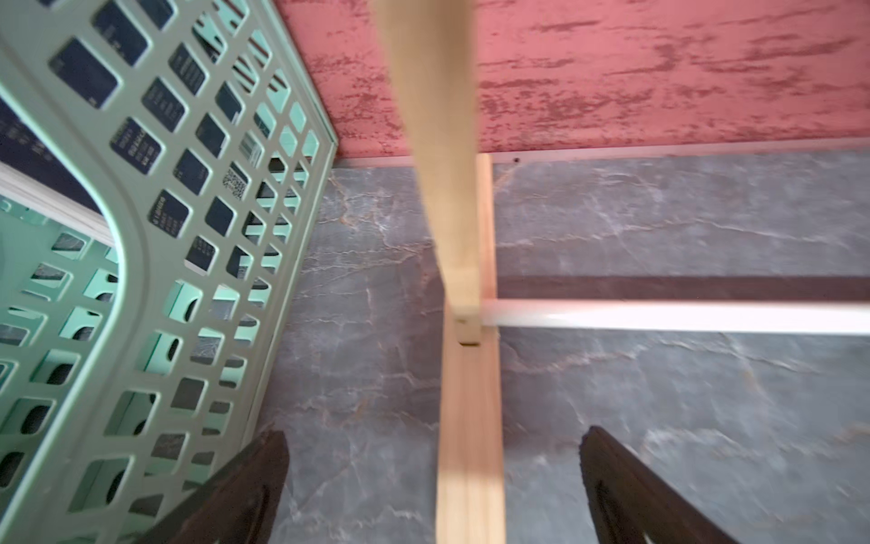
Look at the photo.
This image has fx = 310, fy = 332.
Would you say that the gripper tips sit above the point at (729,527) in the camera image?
yes
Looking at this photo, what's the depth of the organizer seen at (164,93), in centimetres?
~12.1 centimeters
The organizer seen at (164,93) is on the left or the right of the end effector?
left
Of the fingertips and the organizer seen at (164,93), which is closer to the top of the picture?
the organizer seen at (164,93)
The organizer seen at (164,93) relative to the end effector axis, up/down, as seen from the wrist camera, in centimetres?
up by 9.2 centimeters
